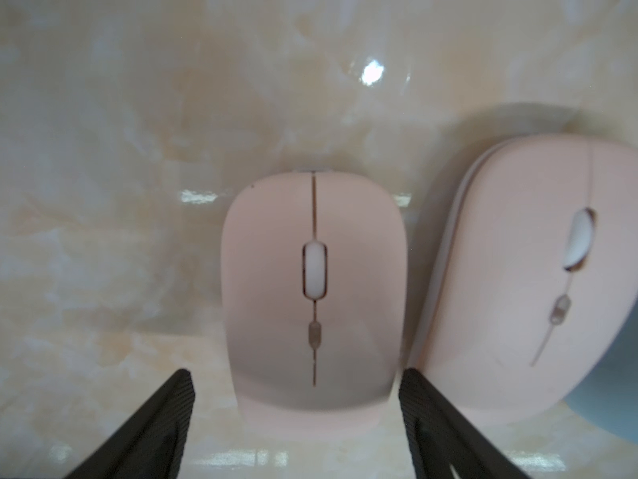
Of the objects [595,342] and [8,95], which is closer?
[8,95]

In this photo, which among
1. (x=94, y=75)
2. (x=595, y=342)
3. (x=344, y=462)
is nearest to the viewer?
(x=94, y=75)

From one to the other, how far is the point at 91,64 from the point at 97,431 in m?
0.16

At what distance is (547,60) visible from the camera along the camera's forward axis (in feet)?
0.26

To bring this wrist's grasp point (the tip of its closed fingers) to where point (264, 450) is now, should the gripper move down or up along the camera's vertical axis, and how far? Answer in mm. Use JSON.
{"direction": "down", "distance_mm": 55}

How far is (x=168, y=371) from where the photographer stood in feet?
0.38

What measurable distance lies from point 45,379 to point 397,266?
160 mm

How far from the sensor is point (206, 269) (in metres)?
0.10

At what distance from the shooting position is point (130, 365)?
11.3cm

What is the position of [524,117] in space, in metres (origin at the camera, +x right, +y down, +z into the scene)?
(0.061, -0.034, 0.084)

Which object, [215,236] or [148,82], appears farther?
[215,236]

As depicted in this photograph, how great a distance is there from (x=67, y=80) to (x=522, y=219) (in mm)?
131

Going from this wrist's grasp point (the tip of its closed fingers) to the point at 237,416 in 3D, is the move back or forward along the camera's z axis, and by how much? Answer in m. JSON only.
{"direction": "forward", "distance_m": 0.034}

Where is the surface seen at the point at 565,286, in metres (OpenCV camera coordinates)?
(0.068, 0.012, 0.080)

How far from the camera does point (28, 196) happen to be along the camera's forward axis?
0.08m

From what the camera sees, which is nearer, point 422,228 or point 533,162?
point 533,162

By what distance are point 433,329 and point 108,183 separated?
0.12m

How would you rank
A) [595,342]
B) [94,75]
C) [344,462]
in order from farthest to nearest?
1. [344,462]
2. [595,342]
3. [94,75]

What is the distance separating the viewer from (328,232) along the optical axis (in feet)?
0.25

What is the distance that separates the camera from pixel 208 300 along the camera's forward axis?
10.2cm

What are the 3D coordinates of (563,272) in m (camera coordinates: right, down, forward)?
(0.066, 0.008, 0.079)

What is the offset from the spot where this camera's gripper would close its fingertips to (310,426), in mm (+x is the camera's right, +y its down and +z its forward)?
(4, 14, 1)

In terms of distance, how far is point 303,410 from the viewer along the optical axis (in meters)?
0.09

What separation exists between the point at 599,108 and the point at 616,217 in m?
0.03

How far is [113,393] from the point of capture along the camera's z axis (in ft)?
0.39

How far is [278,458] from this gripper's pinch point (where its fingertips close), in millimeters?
80
